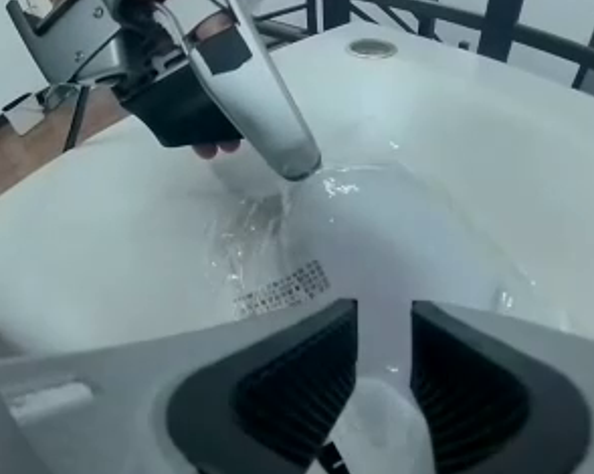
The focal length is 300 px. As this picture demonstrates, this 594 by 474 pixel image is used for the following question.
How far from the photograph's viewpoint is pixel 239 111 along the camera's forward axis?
127mm

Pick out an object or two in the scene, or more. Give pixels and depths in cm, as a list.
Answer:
- white footwear (392, 234): 17.6 cm

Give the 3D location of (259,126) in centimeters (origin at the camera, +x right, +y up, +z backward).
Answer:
(-1.8, 4.7, -13.0)

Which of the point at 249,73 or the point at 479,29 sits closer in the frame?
the point at 249,73

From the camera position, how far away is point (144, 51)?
0.466 feet

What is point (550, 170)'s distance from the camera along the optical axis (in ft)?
0.593

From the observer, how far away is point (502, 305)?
0.140 meters

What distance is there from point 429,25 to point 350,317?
362.0cm

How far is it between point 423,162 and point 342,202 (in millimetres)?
71

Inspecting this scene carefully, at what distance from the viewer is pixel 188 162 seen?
238 millimetres

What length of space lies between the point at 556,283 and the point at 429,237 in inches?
3.16

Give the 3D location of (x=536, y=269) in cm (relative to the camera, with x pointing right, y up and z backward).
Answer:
(13.3, -2.7, -14.5)

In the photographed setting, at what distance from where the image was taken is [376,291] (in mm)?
159

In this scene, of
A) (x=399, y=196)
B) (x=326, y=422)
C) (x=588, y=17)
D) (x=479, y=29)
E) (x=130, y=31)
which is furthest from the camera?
(x=588, y=17)

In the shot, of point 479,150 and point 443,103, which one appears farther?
point 443,103

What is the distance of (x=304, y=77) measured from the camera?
0.297 meters

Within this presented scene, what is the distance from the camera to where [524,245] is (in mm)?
155

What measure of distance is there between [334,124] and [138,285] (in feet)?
0.604
